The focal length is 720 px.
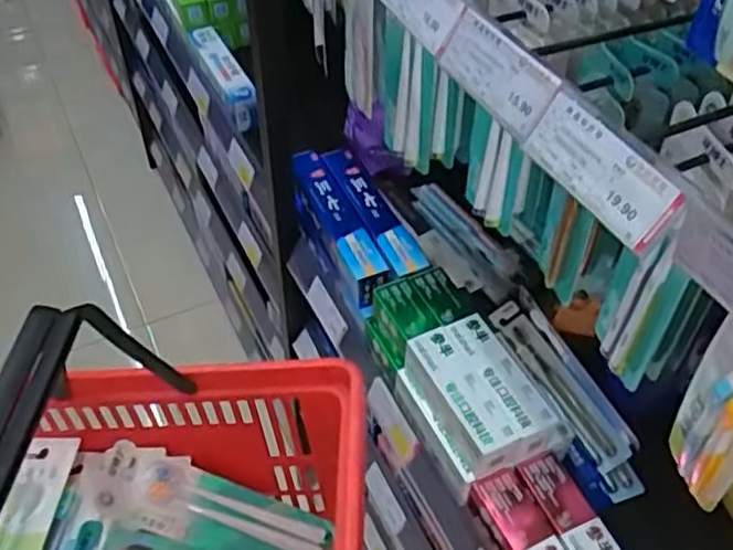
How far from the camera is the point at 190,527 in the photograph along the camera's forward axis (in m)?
0.636

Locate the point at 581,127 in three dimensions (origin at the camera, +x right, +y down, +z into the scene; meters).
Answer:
(0.117, -0.081, 0.396)

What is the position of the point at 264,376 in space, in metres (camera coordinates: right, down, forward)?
(-0.087, 0.086, 0.614)

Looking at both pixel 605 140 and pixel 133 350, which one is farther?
pixel 133 350

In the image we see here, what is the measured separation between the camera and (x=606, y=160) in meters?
0.384

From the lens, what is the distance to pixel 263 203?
109.7 centimetres

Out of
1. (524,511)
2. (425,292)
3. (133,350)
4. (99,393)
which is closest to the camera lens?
(133,350)

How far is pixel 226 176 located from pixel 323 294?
457 mm

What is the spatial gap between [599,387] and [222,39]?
84.8 centimetres

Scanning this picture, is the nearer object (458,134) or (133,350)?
(133,350)

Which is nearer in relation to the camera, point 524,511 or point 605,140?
point 605,140

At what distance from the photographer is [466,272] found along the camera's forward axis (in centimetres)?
96.1

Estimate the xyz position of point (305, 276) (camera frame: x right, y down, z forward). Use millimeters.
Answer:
(-82, 2, 971)

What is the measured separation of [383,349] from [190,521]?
0.288 metres

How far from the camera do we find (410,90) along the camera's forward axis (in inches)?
27.13

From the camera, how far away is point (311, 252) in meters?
0.944

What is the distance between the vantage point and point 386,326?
791 mm

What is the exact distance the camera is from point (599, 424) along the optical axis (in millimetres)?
782

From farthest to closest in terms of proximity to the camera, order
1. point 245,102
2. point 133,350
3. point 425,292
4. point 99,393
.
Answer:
point 245,102
point 425,292
point 99,393
point 133,350

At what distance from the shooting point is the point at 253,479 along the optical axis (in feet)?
2.277

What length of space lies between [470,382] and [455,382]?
16mm

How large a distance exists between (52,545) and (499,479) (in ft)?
1.354

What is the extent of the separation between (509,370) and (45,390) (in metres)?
0.445
